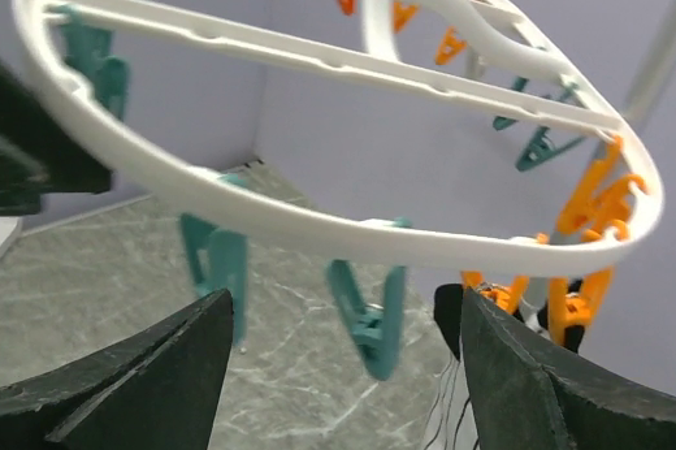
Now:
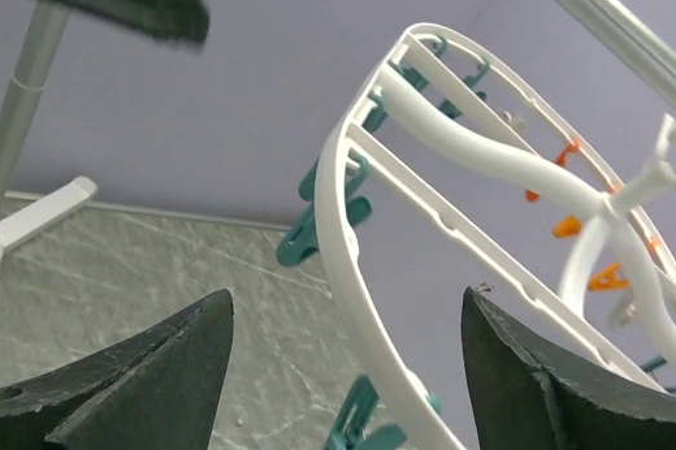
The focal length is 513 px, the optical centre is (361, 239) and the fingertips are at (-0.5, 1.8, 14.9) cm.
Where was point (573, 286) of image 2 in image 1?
[377, 37]
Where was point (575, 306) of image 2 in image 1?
[386, 54]
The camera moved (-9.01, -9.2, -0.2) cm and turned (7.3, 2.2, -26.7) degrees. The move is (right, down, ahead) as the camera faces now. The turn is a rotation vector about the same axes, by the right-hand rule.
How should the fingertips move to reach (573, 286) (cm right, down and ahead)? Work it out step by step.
Same point in image 1: (377, 37)
Lens distortion: small
Without the rotation = (377, 37) rotated by (-7.3, -2.2, 26.7) degrees = (429, 130)
Disparity in y = 130 - 286 = -156 px
Pixels from centre = 130 - 239 = -109 px
Depth = (focal length * move down - pixels from centre * move ahead) / disparity = (513 * (-9.2) - (-109) * (-0.2)) / (-156) = (-4719.6 - 21.8) / (-156) = -4741.4 / (-156) = 30.4 cm
Right of the camera = (x - centre x) * depth / focal length = (573 - 361) * 30.4 / 513 = 12.6 cm
Down from the camera = (y - centre y) * depth / focal length = (286 - 239) * 30.4 / 513 = 2.8 cm
From the fingertips = (right, down, depth) - fingertips = (12.6, 2.8, 30.4) - (-0.5, 1.8, 14.9) = (13.1, 1.0, 15.5) cm
Between the fingers? no
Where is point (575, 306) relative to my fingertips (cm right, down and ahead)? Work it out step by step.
Same point in image 1: (386, 54)
Lens distortion: small
Without the rotation = (386, 54) rotated by (-7.3, -2.2, 26.7) degrees = (429, 148)
Disparity in y = 148 - 306 = -158 px
Pixels from centre = 148 - 239 = -91 px
Depth = (focal length * move down - pixels from centre * move ahead) / disparity = (513 * (-9.2) - (-91) * (-0.2)) / (-158) = (-4719.6 - 18.2) / (-158) = -4737.8 / (-158) = 30.0 cm
Right of the camera = (x - centre x) * depth / focal length = (575 - 361) * 30.0 / 513 = 12.5 cm
Down from the camera = (y - centre y) * depth / focal length = (306 - 239) * 30.0 / 513 = 3.9 cm
From the fingertips = (right, down, depth) - fingertips = (12.5, 3.9, 30.0) - (-0.5, 1.8, 14.9) = (13.0, 2.1, 15.1) cm
Between the fingers? no
